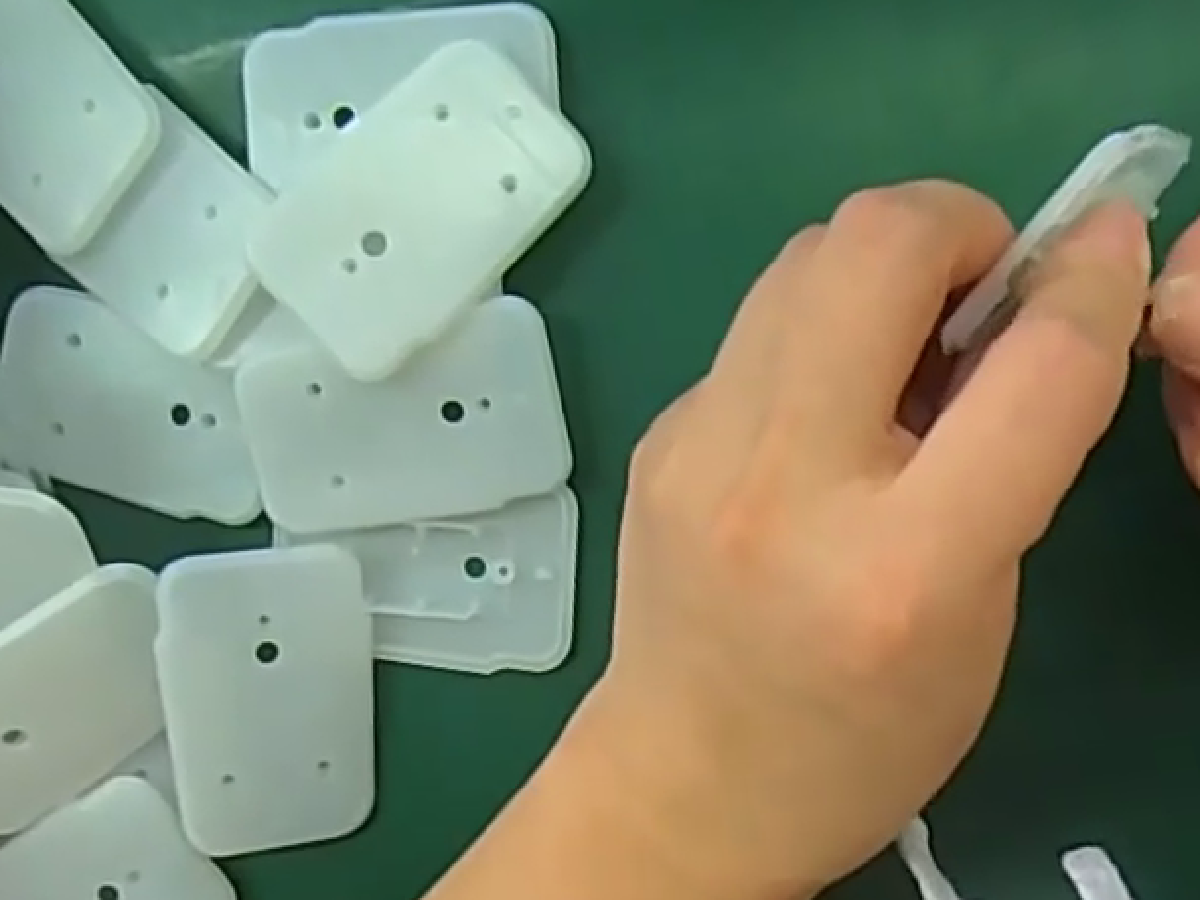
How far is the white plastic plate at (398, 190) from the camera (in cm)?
26.6
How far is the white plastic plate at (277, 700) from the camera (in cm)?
28.3
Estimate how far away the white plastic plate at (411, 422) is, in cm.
27.2
